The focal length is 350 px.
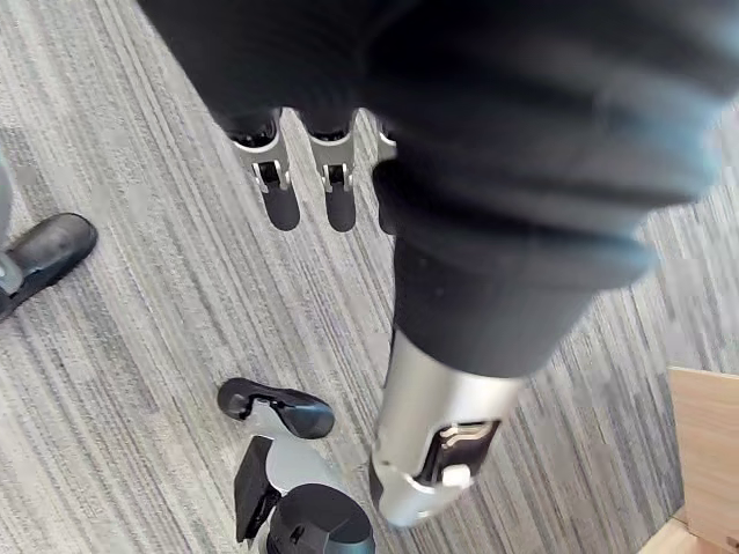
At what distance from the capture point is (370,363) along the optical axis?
0.63 m

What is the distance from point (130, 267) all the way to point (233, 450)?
320 mm

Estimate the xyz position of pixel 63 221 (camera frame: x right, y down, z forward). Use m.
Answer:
(-0.417, -0.075, 0.496)

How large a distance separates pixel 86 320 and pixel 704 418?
123.6 centimetres

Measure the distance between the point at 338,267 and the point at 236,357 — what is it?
22.3 centimetres

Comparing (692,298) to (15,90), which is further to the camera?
(692,298)

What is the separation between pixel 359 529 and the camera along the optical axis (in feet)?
0.94

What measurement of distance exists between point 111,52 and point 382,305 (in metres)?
0.57

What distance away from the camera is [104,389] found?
0.51 metres

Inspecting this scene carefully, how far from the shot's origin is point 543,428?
2.491 feet

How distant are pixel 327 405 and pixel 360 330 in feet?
0.46

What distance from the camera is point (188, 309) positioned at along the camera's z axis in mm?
548

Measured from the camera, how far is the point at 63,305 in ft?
1.65

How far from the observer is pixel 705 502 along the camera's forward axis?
2.631 feet

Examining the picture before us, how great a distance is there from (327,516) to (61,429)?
44.5cm

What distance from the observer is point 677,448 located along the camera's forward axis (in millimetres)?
912

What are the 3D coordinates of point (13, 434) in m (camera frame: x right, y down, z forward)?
(-0.481, 0.213, 0.476)

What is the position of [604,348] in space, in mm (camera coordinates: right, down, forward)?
(573, 176, 839)

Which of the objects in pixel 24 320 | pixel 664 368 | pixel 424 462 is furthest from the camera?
pixel 664 368

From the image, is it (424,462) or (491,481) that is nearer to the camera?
(424,462)

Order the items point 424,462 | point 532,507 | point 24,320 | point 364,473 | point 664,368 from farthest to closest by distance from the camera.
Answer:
point 664,368 > point 532,507 > point 364,473 > point 24,320 > point 424,462

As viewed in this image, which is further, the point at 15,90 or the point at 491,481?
the point at 491,481

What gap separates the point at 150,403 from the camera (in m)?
0.53
